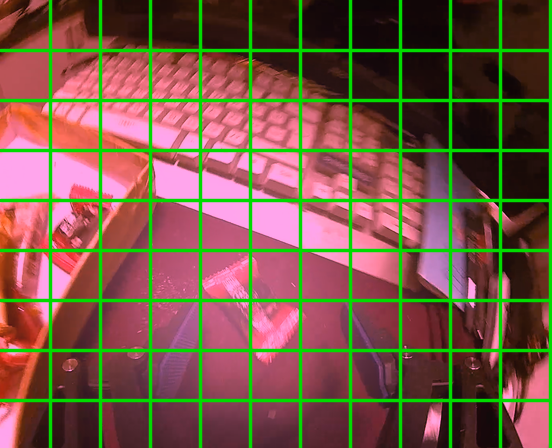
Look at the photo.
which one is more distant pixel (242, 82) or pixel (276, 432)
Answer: pixel (242, 82)
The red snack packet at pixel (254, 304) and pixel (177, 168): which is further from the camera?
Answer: pixel (177, 168)
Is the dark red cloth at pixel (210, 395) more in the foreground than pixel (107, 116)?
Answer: yes
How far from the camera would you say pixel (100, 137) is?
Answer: roughly 13.7 cm
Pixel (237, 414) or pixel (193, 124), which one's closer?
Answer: pixel (237, 414)
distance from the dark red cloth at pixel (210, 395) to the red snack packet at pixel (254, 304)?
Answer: roughly 6.2 cm
